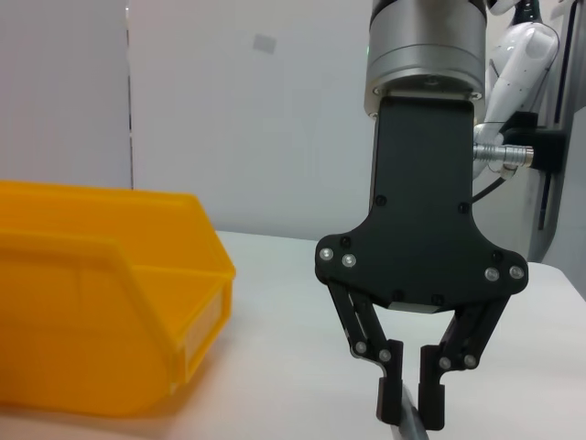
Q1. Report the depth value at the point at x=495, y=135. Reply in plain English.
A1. Its depth is about 179.7 cm.

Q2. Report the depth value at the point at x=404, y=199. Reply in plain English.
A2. Its depth is about 22.6 cm.

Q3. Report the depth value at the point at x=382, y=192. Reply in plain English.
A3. Its depth is about 22.7 cm.

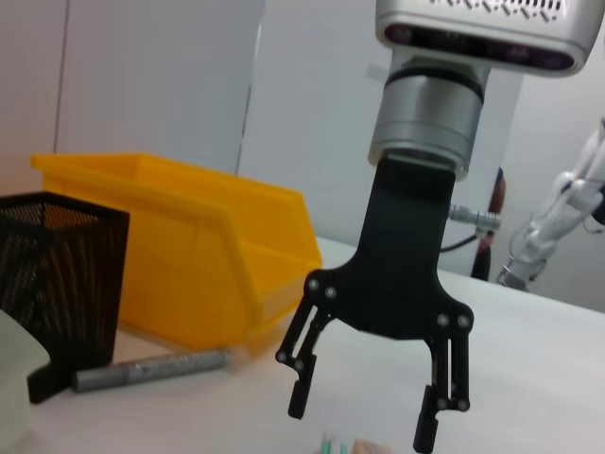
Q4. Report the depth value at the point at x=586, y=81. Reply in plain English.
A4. Its depth is about 225.2 cm.

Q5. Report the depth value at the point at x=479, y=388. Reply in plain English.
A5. Its depth is about 48.3 cm.

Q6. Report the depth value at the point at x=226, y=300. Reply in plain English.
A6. Its depth is about 42.6 cm.

